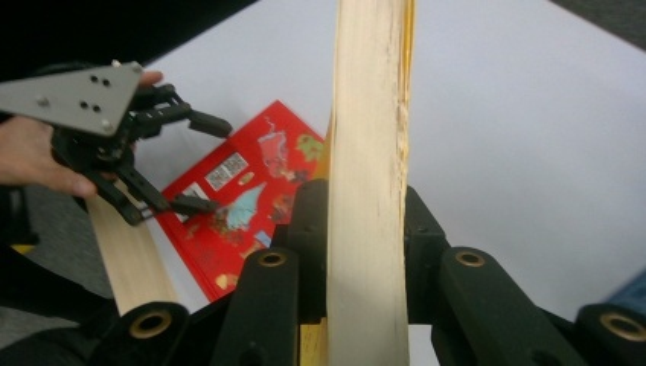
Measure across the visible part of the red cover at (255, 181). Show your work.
Physical span ≈ 17.4 cm
Opposite edges: (181, 256), (309, 128)
Span in pixels = sqrt((309 - 181)^2 + (256 - 128)^2) = 181 px
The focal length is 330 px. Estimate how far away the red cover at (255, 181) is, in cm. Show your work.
Depth = focal length * physical span / span in pixels = 330 * 17.4 / 181 = 31.7 cm
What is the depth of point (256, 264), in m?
0.07
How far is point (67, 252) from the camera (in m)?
1.23
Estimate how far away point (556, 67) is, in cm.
33.0
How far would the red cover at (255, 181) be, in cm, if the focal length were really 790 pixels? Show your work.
Depth = focal length * physical span / span in pixels = 790 * 17.4 / 181 = 75.9 cm
